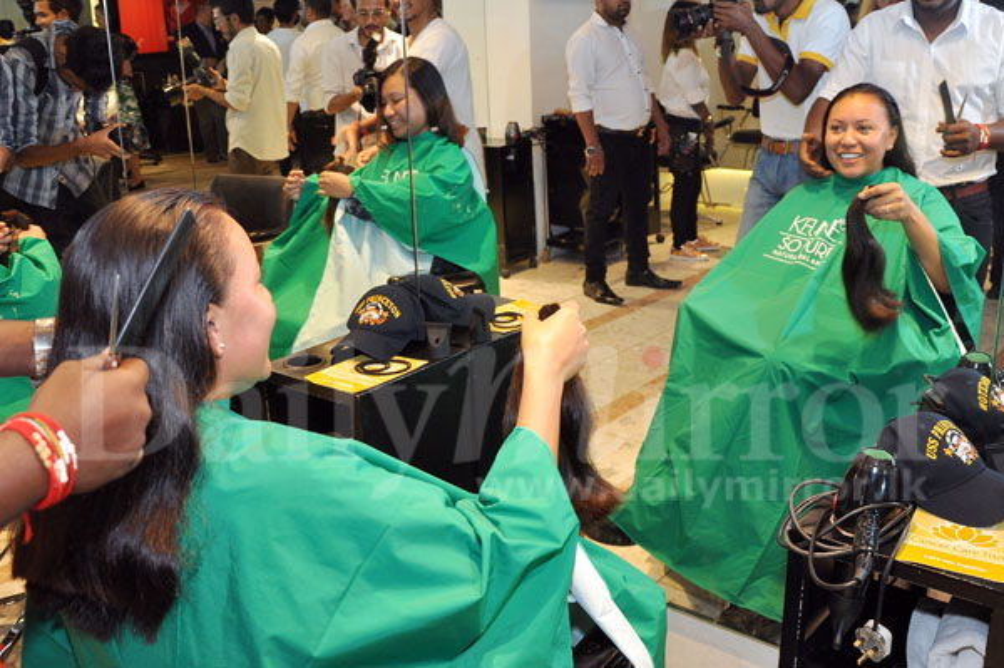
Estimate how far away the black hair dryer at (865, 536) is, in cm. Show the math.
Edge pixels: (892, 457), (833, 647)
Physical span ≈ 29.7 cm
Span in the image = √((892 − 833)² + (647 − 457)²) = 199 px
Focal length ≈ 940 px
Depth = focal length × physical span / span in the image = 940 × 29.7 / 199 = 140.3 cm
